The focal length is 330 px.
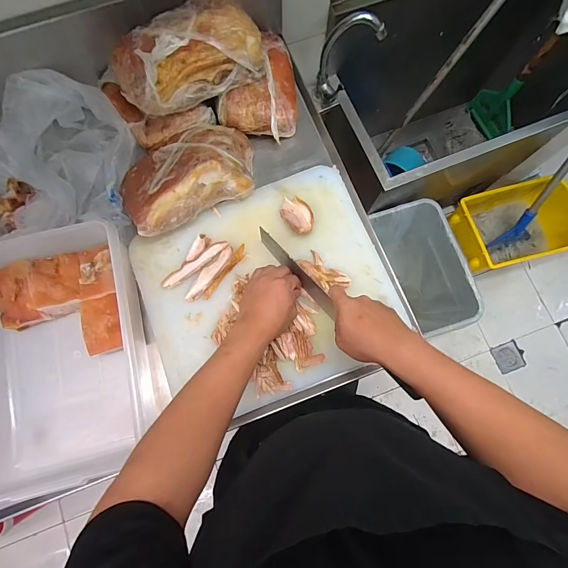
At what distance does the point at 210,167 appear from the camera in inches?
19.96

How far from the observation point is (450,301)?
101.6 cm

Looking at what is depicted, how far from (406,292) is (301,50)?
2.795ft

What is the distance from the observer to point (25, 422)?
0.536m

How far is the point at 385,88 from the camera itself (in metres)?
0.977

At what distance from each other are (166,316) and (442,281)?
2.746 feet

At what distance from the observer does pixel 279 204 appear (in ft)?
1.889

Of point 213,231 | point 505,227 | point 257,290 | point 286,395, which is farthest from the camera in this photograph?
point 505,227

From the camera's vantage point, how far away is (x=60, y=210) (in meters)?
0.549

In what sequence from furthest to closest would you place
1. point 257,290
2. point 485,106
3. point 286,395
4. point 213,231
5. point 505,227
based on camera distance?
1. point 505,227
2. point 485,106
3. point 213,231
4. point 286,395
5. point 257,290

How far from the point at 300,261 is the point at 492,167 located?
1.149 m

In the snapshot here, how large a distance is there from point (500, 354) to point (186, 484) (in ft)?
4.579

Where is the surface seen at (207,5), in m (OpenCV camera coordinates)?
(-0.119, -0.437, 0.521)

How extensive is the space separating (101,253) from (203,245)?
0.528 ft

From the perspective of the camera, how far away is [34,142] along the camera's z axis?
587 millimetres

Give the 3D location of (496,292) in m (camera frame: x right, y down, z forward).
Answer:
(0.871, 0.033, 1.360)

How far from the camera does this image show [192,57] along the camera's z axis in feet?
1.647

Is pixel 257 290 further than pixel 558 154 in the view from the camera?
No

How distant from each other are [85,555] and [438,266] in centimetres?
102.8

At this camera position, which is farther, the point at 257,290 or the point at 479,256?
the point at 479,256

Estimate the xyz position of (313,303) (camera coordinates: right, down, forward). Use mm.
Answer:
(48, 32, 543)

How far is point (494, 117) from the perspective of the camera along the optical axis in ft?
3.440

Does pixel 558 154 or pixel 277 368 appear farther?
pixel 558 154
